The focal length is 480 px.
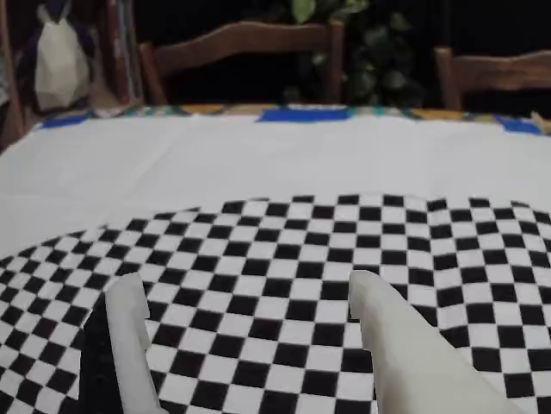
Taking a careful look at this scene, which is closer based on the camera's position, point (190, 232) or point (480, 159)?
point (190, 232)

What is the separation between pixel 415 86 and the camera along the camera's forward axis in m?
0.991

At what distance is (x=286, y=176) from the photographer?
18.12 inches

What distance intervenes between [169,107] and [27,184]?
0.255m

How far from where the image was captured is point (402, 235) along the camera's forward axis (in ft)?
1.219

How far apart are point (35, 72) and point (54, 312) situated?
1062mm

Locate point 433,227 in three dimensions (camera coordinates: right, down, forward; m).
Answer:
(0.102, 0.020, 0.382)

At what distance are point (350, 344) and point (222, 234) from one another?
15.4cm

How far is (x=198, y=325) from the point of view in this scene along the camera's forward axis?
29.1 centimetres

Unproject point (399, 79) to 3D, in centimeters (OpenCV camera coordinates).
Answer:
(19.5, -27.0, 98.9)

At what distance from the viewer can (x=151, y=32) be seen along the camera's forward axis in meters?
1.085

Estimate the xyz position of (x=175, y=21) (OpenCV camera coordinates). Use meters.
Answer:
(-0.333, -0.448, 1.049)

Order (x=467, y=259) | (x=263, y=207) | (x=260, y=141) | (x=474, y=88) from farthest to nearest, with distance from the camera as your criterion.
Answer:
(x=474, y=88) → (x=260, y=141) → (x=263, y=207) → (x=467, y=259)

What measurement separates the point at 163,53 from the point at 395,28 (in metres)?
0.498

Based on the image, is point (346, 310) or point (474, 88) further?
point (474, 88)

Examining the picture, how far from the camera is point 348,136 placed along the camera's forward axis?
0.534 m

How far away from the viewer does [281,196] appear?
429 mm

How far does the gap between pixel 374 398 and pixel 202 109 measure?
500 mm

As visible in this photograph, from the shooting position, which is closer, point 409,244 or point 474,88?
point 409,244

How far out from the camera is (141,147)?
0.538 m

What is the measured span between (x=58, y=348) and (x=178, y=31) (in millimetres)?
964

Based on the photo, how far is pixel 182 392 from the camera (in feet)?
0.797

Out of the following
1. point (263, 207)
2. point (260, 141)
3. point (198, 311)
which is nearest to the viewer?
point (198, 311)
